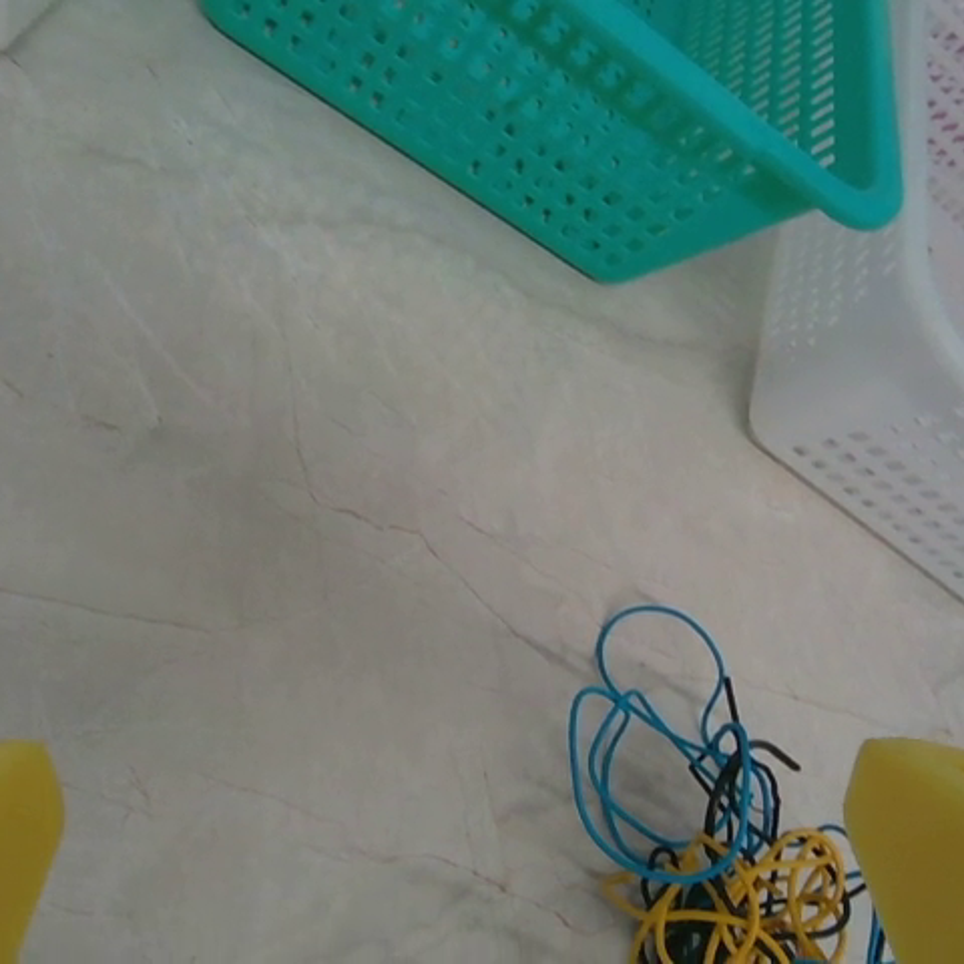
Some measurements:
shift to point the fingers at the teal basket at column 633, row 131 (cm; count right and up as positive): +6, +6
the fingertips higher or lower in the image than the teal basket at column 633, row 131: lower
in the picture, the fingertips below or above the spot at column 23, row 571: below
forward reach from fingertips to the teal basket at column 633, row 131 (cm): 19
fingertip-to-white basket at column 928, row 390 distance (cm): 23
